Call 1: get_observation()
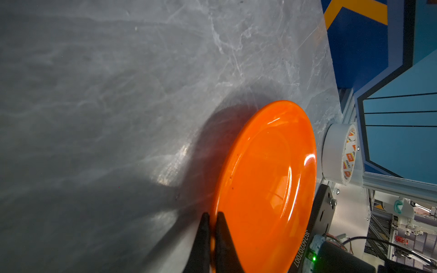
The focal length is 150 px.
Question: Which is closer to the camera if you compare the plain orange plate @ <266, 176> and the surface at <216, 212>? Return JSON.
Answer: {"answer": "surface at <216, 212>"}

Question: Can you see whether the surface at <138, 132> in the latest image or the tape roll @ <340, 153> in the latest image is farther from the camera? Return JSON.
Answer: {"answer": "tape roll @ <340, 153> in the latest image"}

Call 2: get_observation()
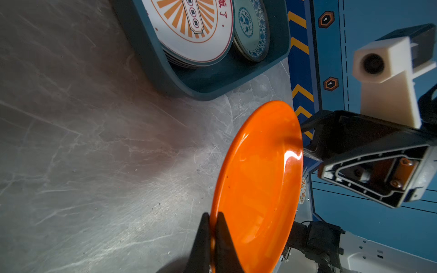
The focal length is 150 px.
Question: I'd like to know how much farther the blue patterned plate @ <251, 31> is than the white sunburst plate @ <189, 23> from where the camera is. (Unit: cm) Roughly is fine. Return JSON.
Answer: {"answer_cm": 13}

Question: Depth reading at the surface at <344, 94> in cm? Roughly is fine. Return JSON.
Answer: {"answer_cm": 53}

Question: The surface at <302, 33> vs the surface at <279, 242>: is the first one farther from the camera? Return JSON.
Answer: {"answer": true}

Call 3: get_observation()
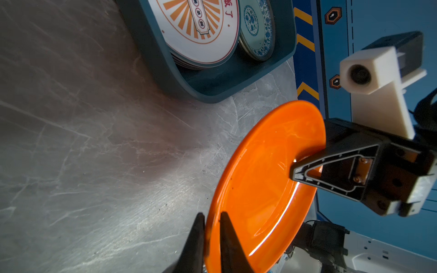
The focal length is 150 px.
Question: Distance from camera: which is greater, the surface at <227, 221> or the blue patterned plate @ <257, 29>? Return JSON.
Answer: {"answer": "blue patterned plate @ <257, 29>"}

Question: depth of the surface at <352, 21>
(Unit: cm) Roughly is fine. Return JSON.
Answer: {"answer_cm": 47}

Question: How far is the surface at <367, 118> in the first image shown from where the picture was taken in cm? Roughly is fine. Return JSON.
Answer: {"answer_cm": 35}

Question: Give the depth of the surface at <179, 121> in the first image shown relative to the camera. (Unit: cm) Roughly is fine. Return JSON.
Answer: {"answer_cm": 9}

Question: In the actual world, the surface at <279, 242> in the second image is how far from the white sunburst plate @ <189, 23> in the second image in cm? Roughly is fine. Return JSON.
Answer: {"answer_cm": 27}

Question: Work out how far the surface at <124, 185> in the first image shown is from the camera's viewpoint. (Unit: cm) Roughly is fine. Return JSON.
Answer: {"answer_cm": 8}

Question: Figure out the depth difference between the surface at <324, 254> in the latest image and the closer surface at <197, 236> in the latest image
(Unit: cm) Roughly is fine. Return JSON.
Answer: {"answer_cm": 31}

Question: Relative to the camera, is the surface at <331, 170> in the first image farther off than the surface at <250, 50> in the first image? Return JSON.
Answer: {"answer": true}

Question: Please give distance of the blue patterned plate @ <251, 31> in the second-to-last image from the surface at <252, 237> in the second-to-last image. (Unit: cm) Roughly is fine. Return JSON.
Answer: {"answer_cm": 36}

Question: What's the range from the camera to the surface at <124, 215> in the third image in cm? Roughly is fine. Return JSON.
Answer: {"answer_cm": 17}

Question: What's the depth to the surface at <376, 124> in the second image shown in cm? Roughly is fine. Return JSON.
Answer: {"answer_cm": 16}

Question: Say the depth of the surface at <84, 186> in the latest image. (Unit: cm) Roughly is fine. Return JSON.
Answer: {"answer_cm": 15}

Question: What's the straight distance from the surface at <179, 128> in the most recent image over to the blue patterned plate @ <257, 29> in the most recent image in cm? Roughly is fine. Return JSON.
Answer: {"answer_cm": 28}

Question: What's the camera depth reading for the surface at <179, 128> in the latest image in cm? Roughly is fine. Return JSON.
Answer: {"answer_cm": 22}

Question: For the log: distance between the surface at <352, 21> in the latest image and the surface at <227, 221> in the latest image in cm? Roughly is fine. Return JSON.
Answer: {"answer_cm": 69}

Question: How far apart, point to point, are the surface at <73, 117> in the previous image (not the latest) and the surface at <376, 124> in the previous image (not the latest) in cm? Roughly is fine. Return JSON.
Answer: {"answer_cm": 30}

